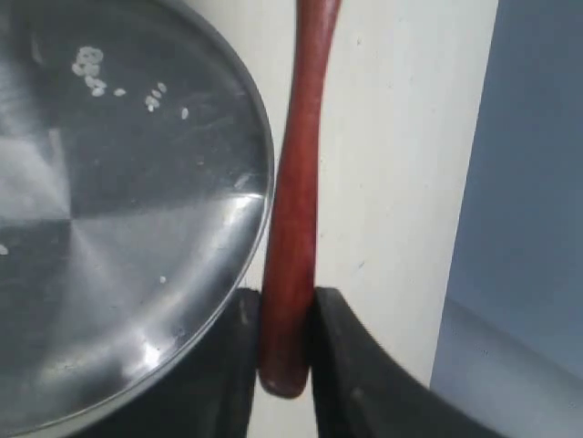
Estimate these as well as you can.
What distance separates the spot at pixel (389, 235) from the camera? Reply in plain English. It's about 42.6 cm away.
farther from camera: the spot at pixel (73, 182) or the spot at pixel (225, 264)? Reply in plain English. The spot at pixel (225, 264) sits farther back.
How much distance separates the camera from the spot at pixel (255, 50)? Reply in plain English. It's 23.3 cm away.
